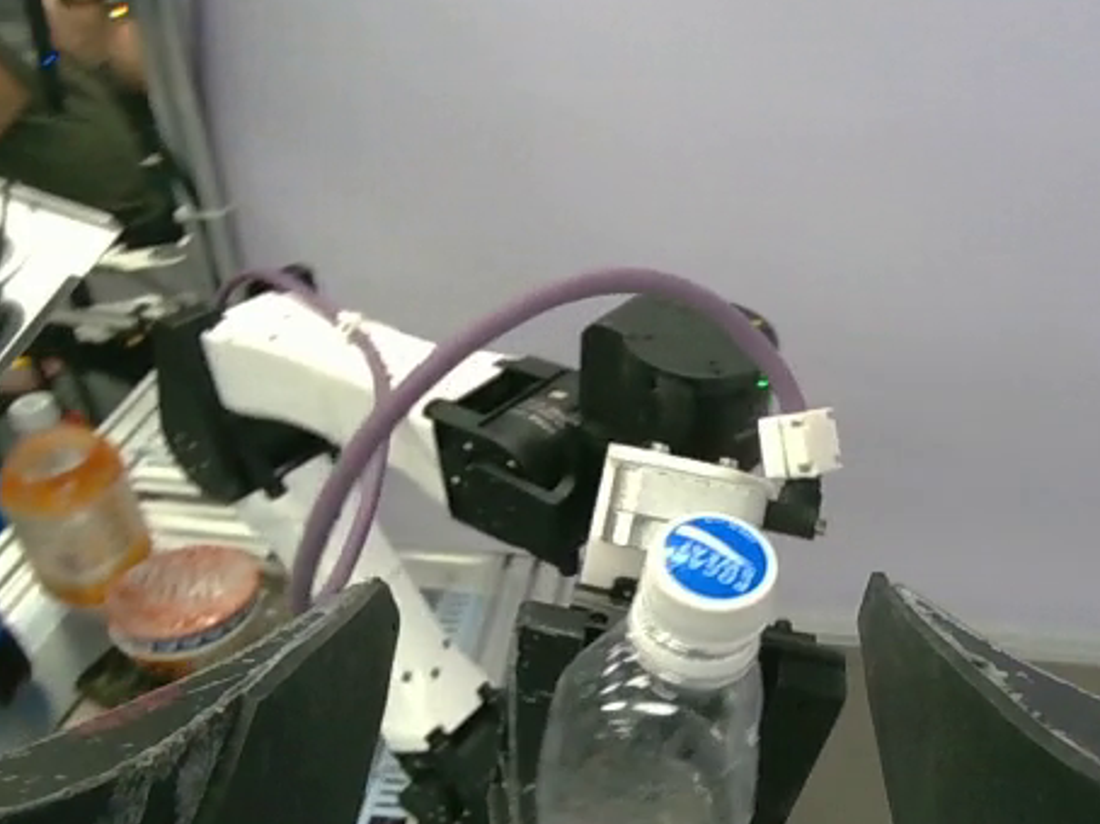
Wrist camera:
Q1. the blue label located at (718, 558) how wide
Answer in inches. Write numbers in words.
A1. One inch.

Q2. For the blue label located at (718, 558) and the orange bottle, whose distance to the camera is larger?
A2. The orange bottle.

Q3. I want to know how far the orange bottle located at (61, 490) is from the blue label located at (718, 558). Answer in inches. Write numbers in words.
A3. Thirty-one inches.

